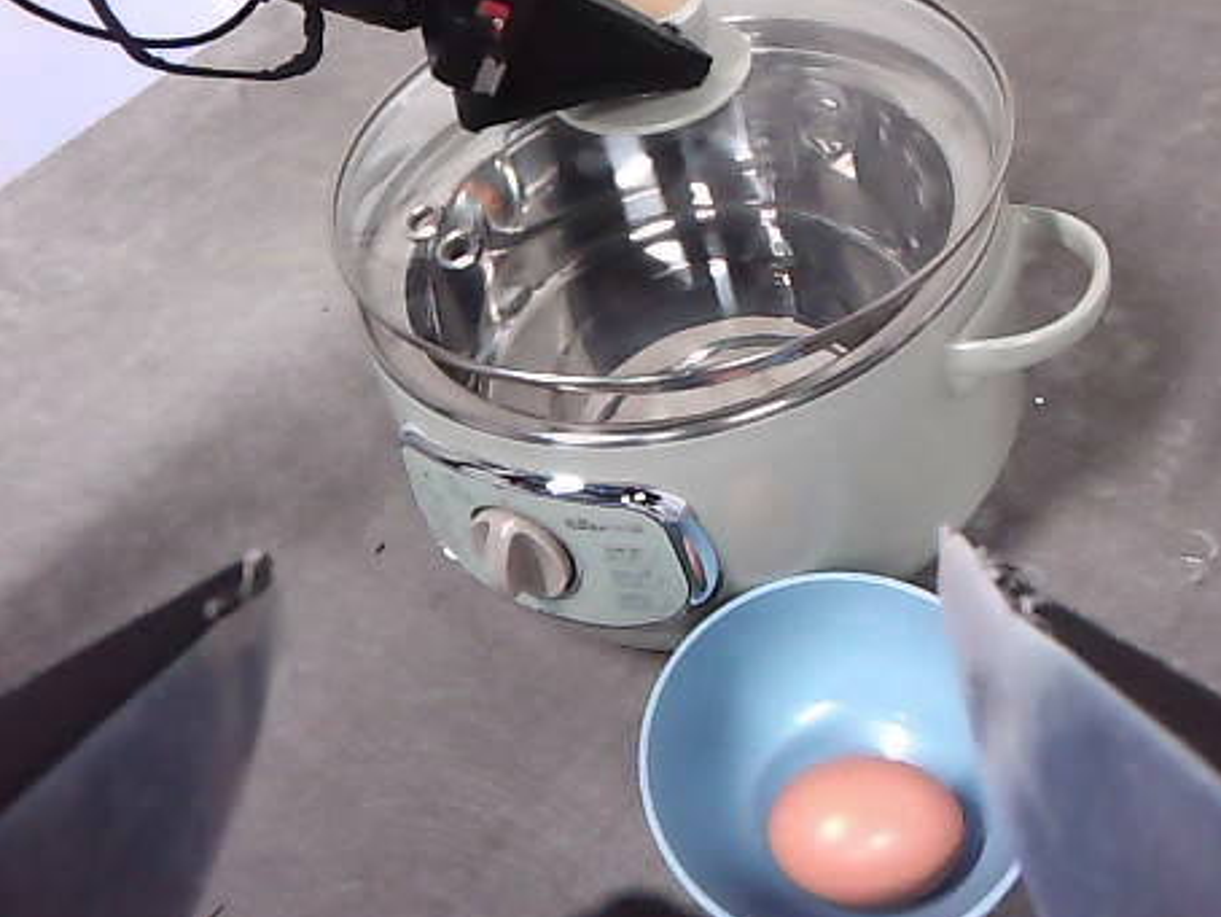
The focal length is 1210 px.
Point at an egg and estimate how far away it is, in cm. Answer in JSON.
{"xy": [870, 829], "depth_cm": 35.9}
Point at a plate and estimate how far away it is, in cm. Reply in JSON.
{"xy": [708, 719], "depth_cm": 40.0}
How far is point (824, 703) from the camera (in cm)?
41.4
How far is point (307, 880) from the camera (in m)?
0.427
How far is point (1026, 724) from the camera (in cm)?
11.3
